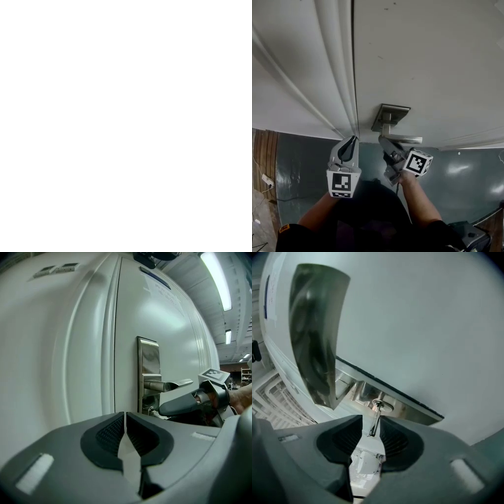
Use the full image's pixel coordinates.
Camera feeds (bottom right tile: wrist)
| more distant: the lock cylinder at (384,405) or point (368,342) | lock cylinder at (384,405) |
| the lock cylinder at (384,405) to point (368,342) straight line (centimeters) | 10.4 |
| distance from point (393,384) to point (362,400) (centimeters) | 7.5 |
